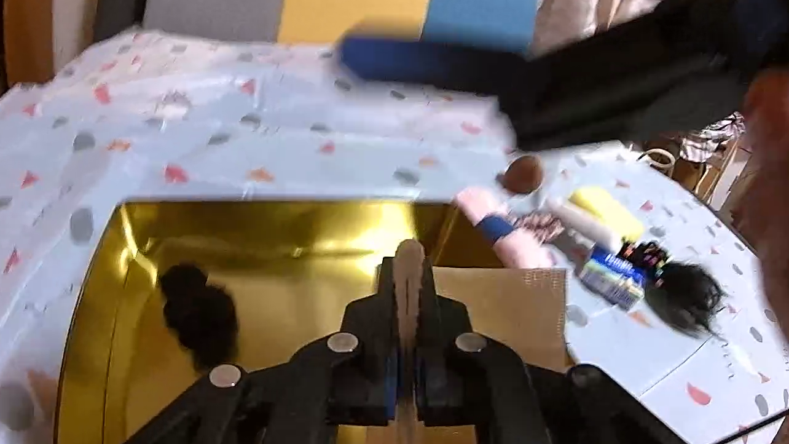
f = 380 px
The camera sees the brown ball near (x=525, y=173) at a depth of 47 cm.
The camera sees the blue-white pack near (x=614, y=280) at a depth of 33 cm.
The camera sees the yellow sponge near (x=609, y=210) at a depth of 46 cm.
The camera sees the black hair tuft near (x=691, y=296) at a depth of 31 cm.
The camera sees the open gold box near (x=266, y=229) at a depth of 27 cm.
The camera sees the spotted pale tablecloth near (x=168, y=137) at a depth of 37 cm.
